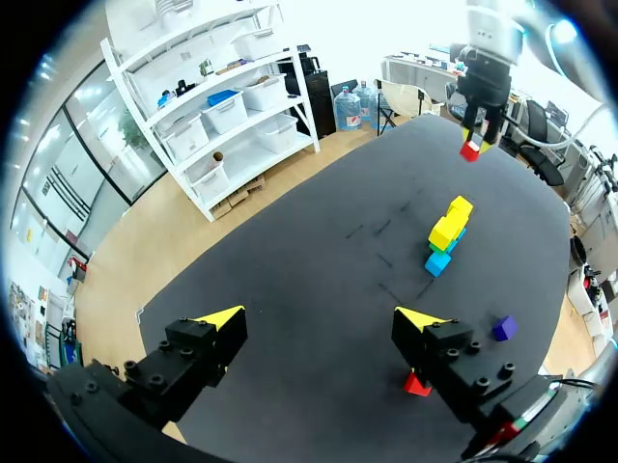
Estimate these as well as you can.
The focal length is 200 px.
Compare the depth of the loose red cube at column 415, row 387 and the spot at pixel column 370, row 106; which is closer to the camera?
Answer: The loose red cube at column 415, row 387.
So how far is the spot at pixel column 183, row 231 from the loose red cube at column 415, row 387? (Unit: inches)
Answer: Roughly 73.0 inches.
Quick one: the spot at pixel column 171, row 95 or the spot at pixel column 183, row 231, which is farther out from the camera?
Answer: The spot at pixel column 183, row 231.
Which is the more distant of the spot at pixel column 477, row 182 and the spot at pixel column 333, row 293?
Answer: The spot at pixel column 477, row 182.
